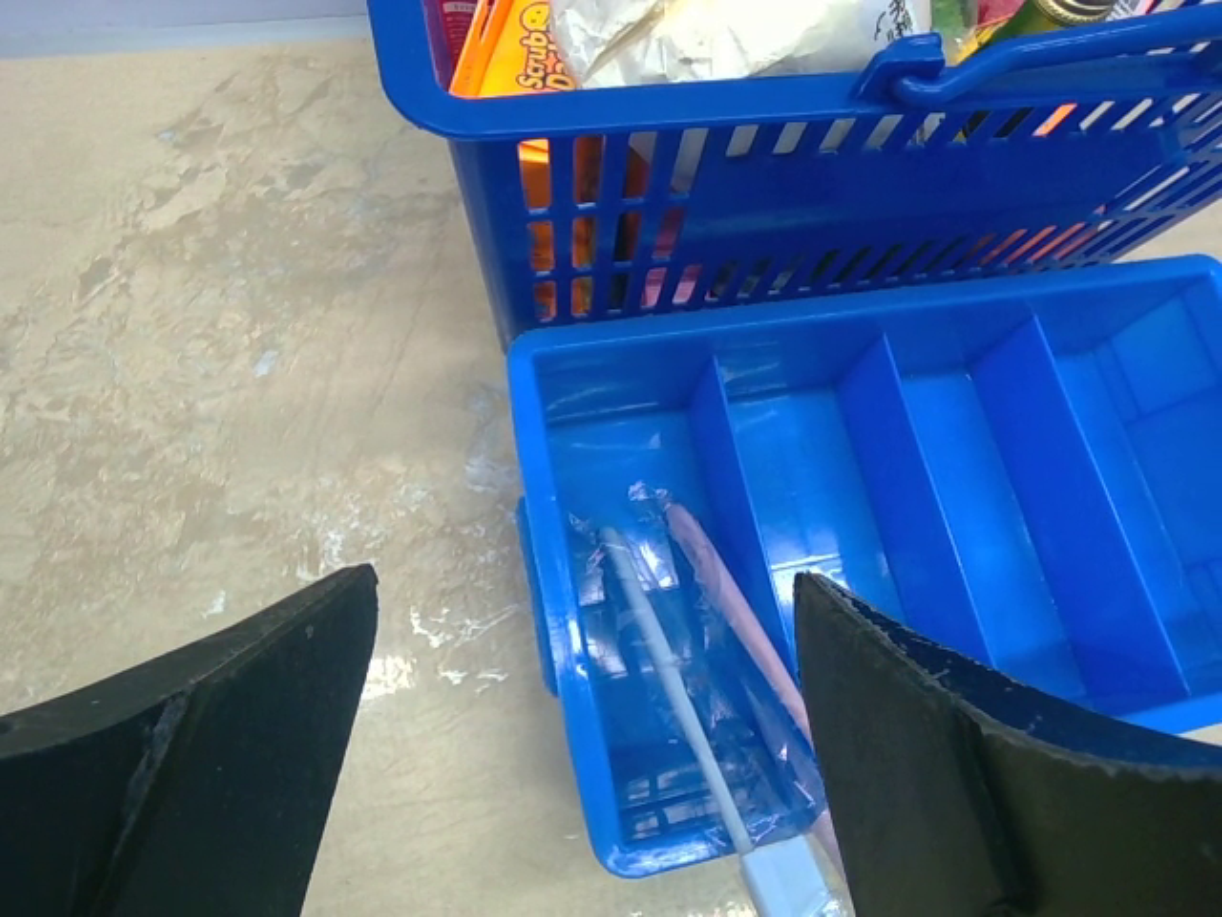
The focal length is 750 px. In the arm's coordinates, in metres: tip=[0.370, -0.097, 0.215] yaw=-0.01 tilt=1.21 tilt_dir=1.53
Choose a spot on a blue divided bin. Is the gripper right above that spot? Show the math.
Blue divided bin: at (990, 453)
Spot straight below the gripper: (561, 657)
Gap right in the picture: about 0.227 m
Gap up in the picture: about 0.117 m
Picture right, in the arm's axes = (cos(yaw), sin(yaw)) = (cos(-0.01), sin(-0.01)) = (1.000, -0.010)
Picture up, in the arm's axes = (-sin(yaw), cos(yaw)) = (0.010, 1.000)
Move = gap right * picture right + gap up * picture up = 0.227 * (1.000, -0.010) + 0.117 * (0.010, 1.000) = (0.228, 0.115) m
New position = tip + move = (0.370, -0.097) + (0.228, 0.115) = (0.598, 0.018) m
Length of the move = sqrt(0.228^2 + 0.115^2) = 0.255 m
Lined up (within 0.02 m)? 0.255 >= 0.02, so no
